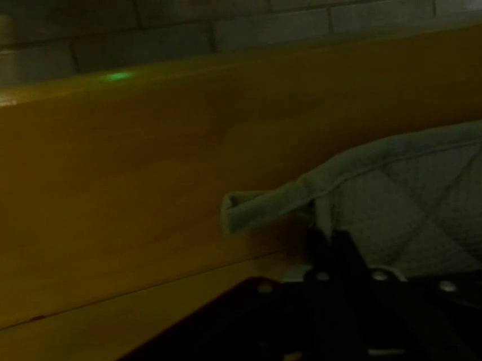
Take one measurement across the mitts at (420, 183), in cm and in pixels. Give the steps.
Actual span ≈ 6.6 cm
Opposite edges: (415, 132), (429, 274)
Span in the image = √((429 − 415)² + (274 − 132)²) = 143 px
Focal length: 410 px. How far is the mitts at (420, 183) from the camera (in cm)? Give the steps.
Depth = focal length × actual span ÷ span in the image = 410 × 6.6 ÷ 143 = 18.9 cm
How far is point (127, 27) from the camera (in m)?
0.941
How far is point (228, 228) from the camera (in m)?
0.169
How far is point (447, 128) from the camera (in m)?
0.184
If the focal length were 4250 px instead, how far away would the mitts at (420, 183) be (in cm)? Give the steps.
Depth = focal length × actual span ÷ span in the image = 4250 × 6.6 ÷ 143 = 196.2 cm
